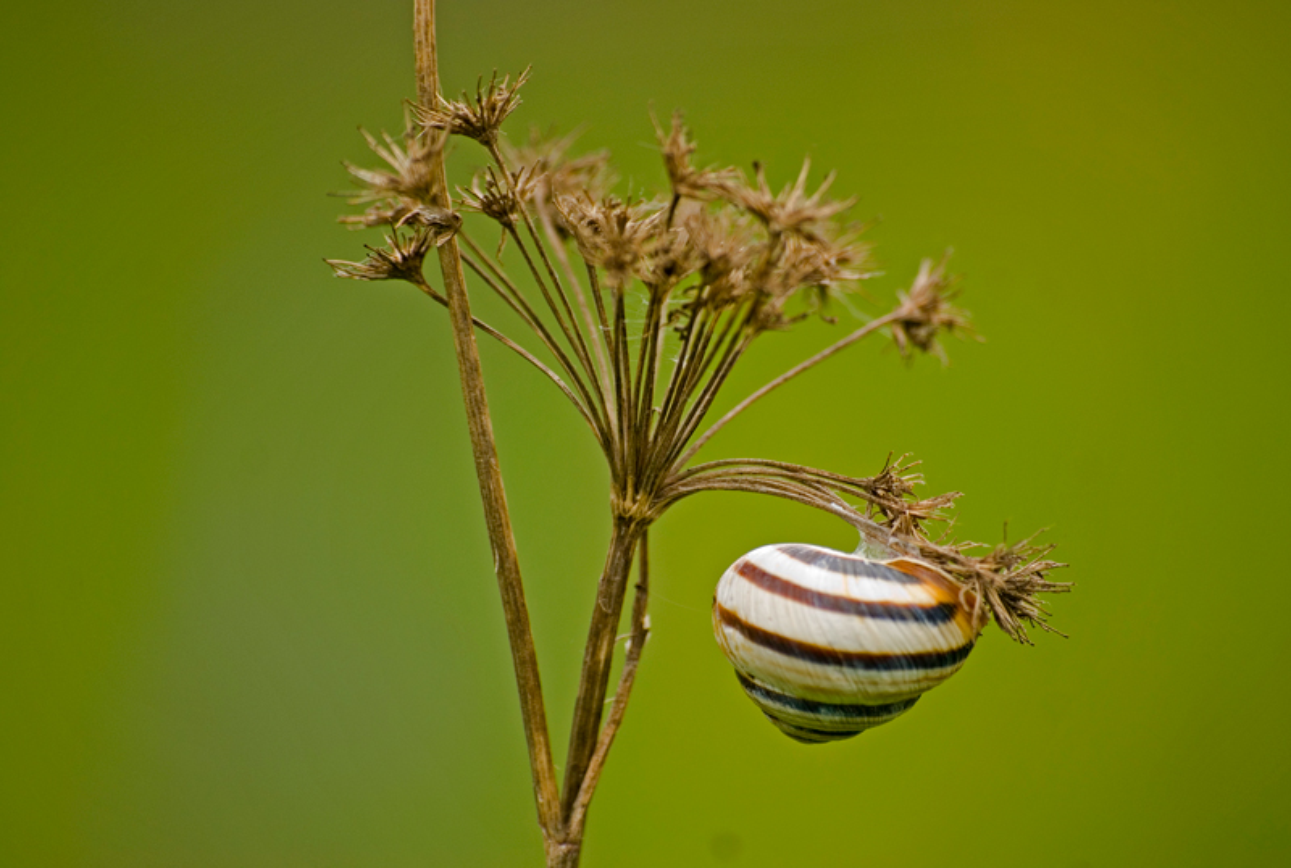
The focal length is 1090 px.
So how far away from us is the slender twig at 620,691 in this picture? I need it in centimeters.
8.2 cm
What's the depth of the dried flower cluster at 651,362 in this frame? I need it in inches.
2.9 in
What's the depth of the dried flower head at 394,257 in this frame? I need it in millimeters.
78 mm
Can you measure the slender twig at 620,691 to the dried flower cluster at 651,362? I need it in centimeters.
2.6 cm
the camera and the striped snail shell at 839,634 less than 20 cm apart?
yes
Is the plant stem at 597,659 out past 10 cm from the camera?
no
